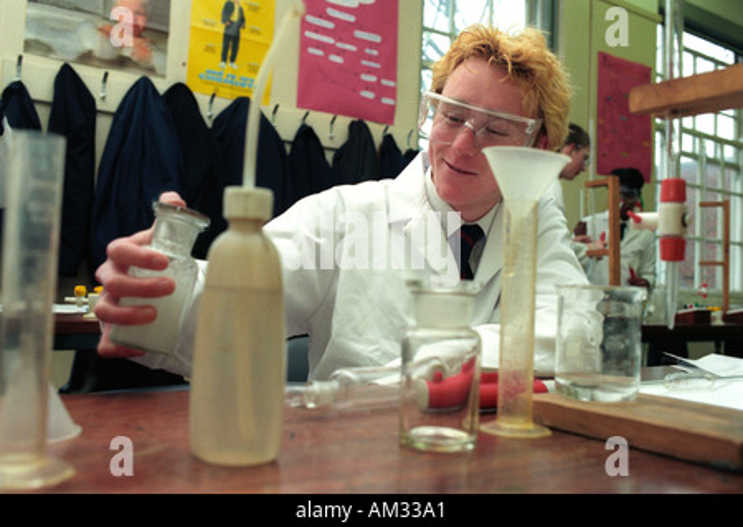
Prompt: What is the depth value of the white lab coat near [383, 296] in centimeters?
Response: Around 132.7 cm

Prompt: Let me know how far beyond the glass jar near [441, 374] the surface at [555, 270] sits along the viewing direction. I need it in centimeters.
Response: Around 62.2 cm

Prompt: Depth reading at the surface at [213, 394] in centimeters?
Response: Around 66.2 cm

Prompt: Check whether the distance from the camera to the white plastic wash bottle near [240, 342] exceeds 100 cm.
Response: No

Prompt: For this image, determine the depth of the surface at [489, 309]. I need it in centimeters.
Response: Around 136.9 cm

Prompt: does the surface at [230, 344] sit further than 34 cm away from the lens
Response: Yes

